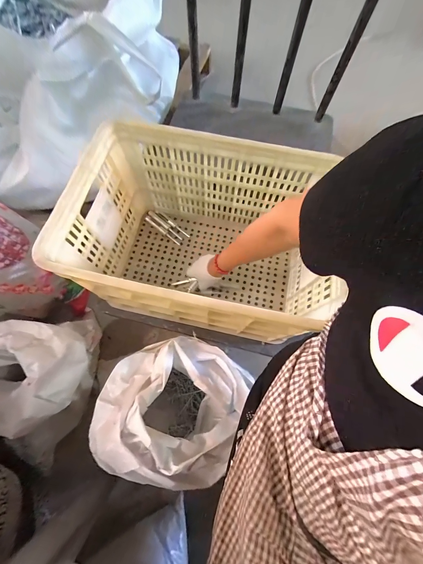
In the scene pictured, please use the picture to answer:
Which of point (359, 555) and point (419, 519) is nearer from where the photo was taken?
point (419, 519)

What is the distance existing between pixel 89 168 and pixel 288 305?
1.843ft

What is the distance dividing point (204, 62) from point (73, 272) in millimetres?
1369

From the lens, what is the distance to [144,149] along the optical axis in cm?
51.9

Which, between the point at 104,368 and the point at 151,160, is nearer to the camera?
the point at 151,160

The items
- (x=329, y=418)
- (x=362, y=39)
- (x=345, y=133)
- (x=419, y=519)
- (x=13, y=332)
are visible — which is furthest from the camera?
(x=345, y=133)

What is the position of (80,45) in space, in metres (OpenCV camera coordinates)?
(-0.411, -0.742, 0.714)

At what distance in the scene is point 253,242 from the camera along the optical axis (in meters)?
0.42

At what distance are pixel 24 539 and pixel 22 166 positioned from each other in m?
0.92

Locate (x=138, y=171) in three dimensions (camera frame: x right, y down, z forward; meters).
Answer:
(-0.188, -0.284, 0.581)

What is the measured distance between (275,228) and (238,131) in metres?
0.83

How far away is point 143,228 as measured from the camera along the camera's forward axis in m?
0.71

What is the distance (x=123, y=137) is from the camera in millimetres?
493

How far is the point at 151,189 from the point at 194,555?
1027 mm

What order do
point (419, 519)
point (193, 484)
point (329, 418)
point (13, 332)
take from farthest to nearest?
point (13, 332), point (193, 484), point (329, 418), point (419, 519)

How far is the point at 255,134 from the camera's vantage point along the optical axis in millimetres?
971

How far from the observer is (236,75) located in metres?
0.81

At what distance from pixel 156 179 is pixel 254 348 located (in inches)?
20.69

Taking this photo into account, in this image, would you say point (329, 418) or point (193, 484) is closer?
point (329, 418)

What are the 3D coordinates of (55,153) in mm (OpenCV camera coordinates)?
(-487, -400, 709)

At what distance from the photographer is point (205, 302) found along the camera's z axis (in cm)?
35.5

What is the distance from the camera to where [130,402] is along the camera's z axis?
497 millimetres

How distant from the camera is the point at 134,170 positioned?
1.894ft
